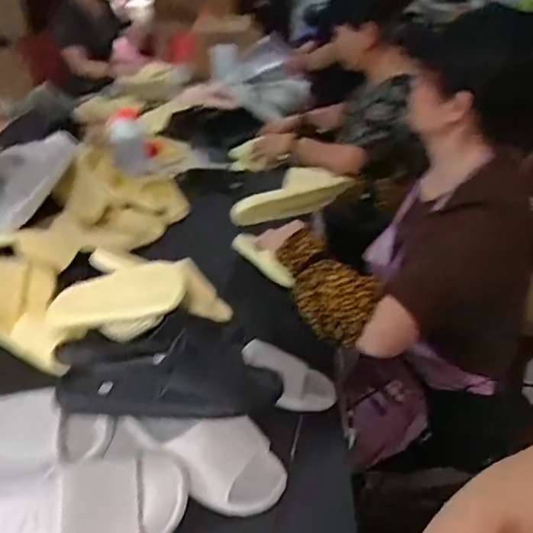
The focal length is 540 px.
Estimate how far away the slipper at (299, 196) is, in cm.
117.2
